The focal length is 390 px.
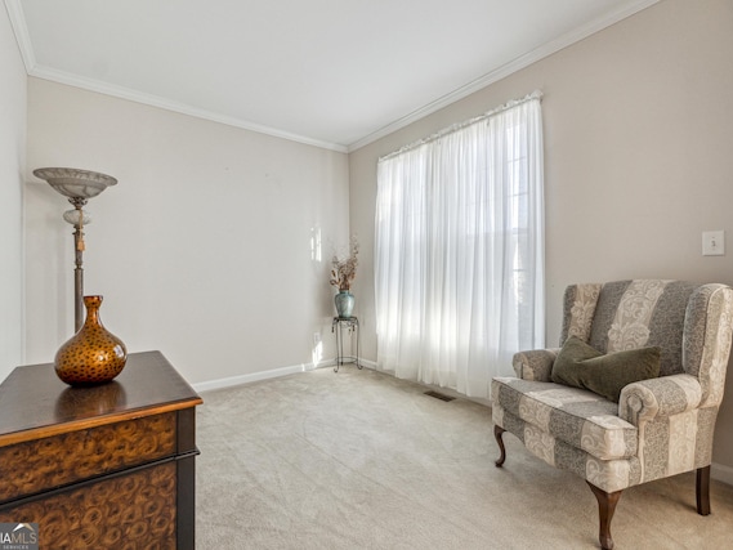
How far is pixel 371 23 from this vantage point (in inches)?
98.5

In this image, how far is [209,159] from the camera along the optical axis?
3.80 m

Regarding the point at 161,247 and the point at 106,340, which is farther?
the point at 161,247

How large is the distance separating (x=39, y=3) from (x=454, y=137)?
9.66 feet

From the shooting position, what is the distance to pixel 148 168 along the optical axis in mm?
3476

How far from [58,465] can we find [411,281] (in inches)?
126

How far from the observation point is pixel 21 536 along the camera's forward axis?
91 cm

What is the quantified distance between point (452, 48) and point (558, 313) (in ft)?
6.68

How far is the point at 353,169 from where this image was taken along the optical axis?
4778 millimetres

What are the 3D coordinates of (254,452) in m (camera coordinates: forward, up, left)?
(2.43, -1.11, 0.70)

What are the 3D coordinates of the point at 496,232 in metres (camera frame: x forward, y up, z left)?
(3.04, 0.33, -1.02)

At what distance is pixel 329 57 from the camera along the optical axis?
9.46ft

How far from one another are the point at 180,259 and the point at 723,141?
398 cm

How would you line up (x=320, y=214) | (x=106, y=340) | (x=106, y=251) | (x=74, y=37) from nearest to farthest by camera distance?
1. (x=106, y=340)
2. (x=74, y=37)
3. (x=106, y=251)
4. (x=320, y=214)

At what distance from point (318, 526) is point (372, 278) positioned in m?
2.98

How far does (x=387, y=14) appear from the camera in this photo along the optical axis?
242cm

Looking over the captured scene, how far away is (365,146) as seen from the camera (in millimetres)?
4574

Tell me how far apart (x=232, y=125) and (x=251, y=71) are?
1007 mm

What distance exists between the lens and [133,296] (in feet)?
11.1

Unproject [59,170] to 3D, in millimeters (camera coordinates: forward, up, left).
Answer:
(2553, 683, 2005)

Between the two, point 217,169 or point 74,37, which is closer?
point 74,37

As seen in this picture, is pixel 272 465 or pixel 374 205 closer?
pixel 272 465

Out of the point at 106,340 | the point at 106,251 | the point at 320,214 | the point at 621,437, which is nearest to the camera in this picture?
the point at 106,340
